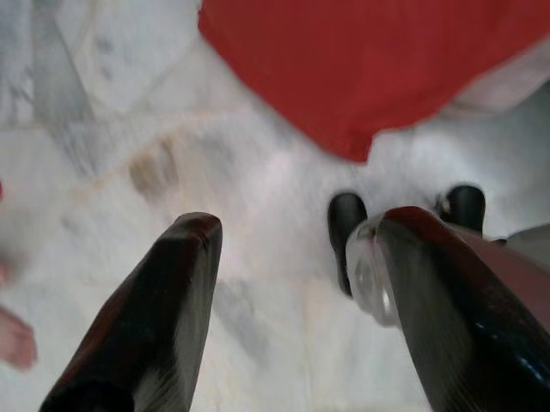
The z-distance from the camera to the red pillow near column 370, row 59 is 0.343 meters.
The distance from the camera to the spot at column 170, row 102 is 0.638 meters.
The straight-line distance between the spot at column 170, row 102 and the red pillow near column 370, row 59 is 0.415 meters.
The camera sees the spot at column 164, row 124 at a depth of 0.644 meters.
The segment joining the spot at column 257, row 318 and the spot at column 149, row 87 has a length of 0.483 meters.
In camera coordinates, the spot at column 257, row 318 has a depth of 0.669 meters.
